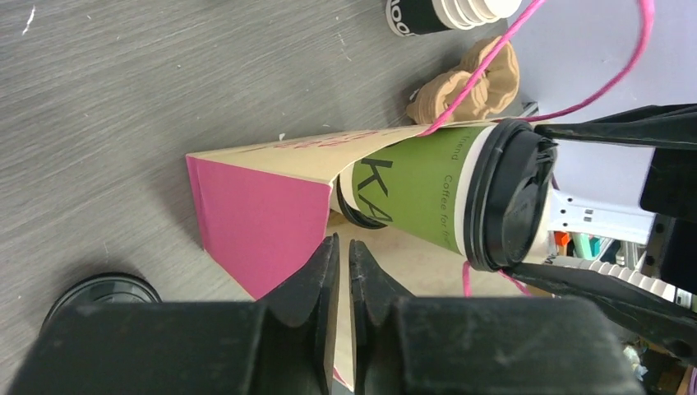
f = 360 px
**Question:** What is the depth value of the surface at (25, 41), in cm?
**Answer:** 29.0

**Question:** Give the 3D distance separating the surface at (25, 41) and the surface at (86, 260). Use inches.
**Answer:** 7.6

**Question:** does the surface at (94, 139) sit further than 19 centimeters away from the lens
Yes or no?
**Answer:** Yes

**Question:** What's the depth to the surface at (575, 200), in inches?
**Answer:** 18.8

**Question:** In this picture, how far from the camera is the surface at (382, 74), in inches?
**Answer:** 20.1

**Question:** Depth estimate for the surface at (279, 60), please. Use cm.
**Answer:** 41.9

